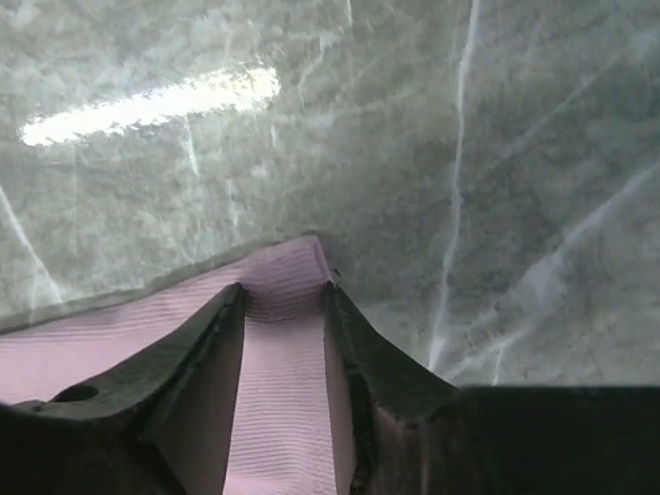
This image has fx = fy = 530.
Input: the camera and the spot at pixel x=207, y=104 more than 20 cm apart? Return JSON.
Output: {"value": false}
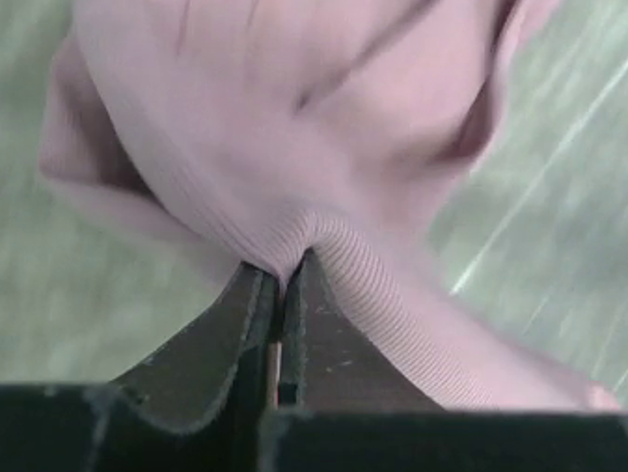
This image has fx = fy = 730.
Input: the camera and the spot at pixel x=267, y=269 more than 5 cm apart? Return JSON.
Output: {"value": true}
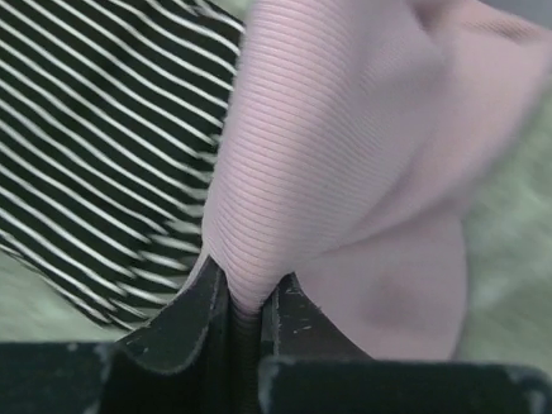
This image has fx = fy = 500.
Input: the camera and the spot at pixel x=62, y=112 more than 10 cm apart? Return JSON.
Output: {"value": true}
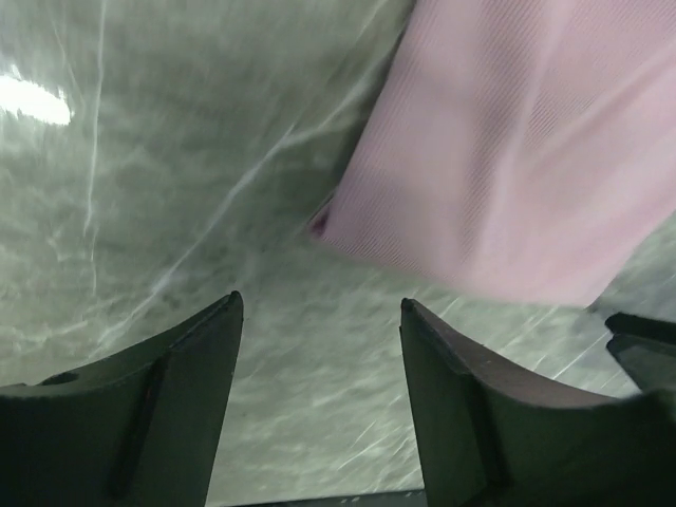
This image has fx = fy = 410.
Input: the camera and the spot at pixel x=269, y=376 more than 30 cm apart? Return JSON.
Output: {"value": false}
